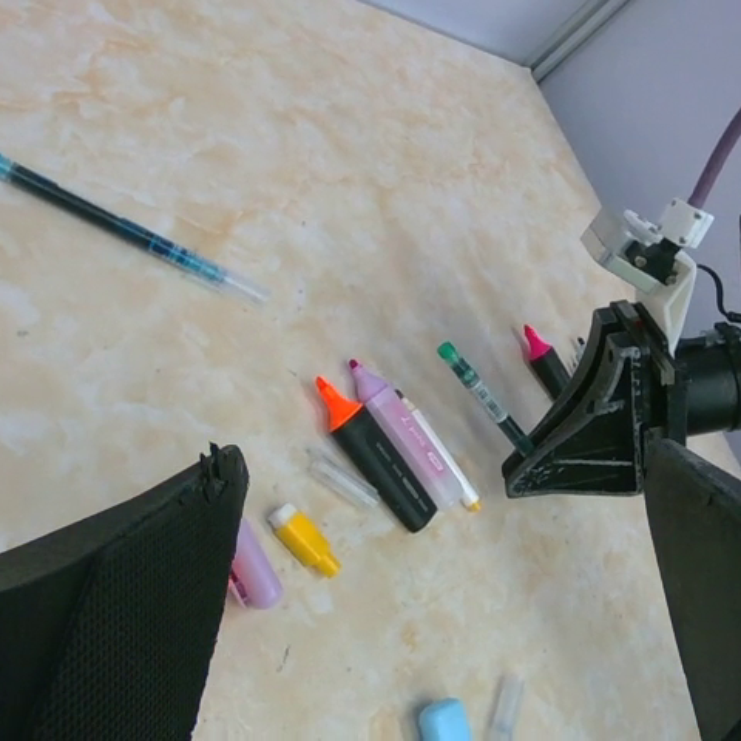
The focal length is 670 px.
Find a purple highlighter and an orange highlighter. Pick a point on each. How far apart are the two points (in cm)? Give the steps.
Purple highlighter: pixel (377, 394), depth ≈ 38.5 cm
Orange highlighter: pixel (358, 436), depth ≈ 35.9 cm
Difference in the image plane ≈ 2.3 cm
Depth difference = 38.5 - 35.9 = 2.6 cm
Total distance = √(difference in the image plane² + depth difference²) = √(2.3² + 2.6²) = 3.5 cm
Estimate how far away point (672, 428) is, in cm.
36.1
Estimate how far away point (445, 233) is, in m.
0.532
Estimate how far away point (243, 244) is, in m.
0.381
